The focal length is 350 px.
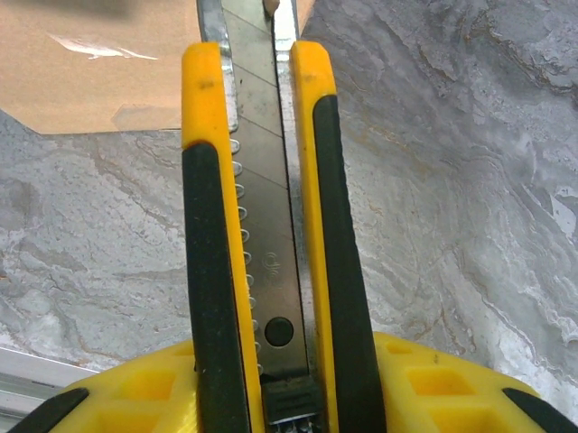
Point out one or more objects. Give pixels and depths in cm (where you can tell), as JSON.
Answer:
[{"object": "blade", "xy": [256, 108], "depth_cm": 7.7}, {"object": "box", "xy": [91, 72]}, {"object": "knife", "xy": [262, 234], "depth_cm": 7.7}]

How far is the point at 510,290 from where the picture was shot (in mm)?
267

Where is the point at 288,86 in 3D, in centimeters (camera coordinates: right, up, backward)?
(0.0, 2.9, -7.7)

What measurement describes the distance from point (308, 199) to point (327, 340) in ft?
0.088

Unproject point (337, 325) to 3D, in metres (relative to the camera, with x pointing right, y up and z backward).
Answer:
(0.009, -0.020, -0.065)

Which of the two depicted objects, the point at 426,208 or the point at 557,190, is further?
the point at 557,190

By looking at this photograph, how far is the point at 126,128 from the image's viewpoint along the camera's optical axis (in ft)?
0.664

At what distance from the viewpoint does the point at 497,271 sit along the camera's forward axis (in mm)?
266

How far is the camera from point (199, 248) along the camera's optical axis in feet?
0.204

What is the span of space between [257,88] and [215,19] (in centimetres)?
1.7

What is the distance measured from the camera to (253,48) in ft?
0.255

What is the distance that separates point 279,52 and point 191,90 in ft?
0.075

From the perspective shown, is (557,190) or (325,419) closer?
(325,419)

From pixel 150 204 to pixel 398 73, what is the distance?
20.0 cm

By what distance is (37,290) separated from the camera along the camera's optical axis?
194mm

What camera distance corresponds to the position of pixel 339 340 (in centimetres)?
6.5

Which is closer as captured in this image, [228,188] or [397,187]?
[228,188]

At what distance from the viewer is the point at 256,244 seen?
3.04 inches
